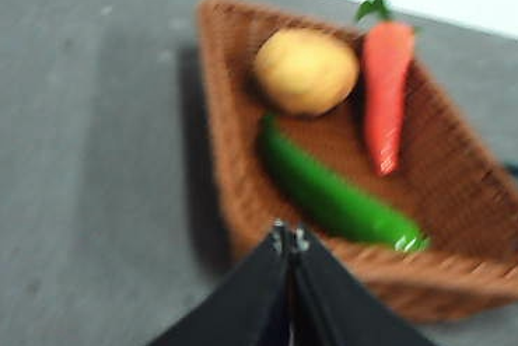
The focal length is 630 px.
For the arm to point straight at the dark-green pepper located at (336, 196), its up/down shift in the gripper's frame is 10.1 cm down.
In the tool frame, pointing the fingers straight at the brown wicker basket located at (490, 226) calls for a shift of 12.0 cm to the right and 12.6 cm down.
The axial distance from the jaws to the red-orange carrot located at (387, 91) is 35.7 cm.
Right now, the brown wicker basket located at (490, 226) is 29.1 cm from the gripper tips.
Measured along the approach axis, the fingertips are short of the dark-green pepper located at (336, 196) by 22.3 cm.
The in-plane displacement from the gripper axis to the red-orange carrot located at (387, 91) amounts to 7.3 cm to the right and 8.1 cm down.
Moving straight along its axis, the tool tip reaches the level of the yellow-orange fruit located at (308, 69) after 33.2 cm.
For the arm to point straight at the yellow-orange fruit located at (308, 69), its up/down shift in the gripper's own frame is 5.6 cm down.
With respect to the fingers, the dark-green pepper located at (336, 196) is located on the right.
